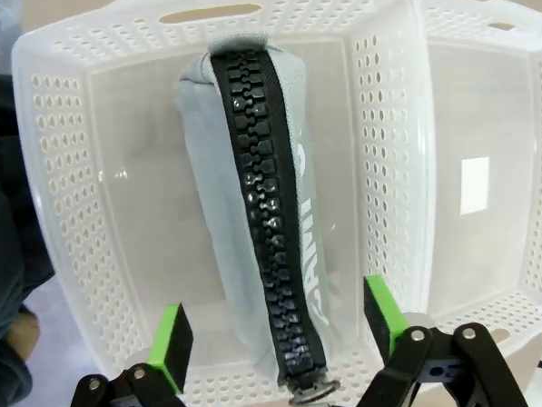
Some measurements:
sensor-to-black zip at (x=257, y=208) distance: 0.140 meters
the surface at (x=107, y=309) camera distance: 0.196 meters
closer to viewer the surface at (x=60, y=319) vs the surface at (x=162, y=364): The surface at (x=162, y=364)
lens-to-surface at (x=349, y=136) distance: 0.231 meters
the black zip at (x=257, y=208) → the surface at (x=60, y=319) length: 1.432 meters
camera-to-surface at (x=539, y=279) distance: 0.269 meters
range to the surface at (x=181, y=19): 0.151 meters
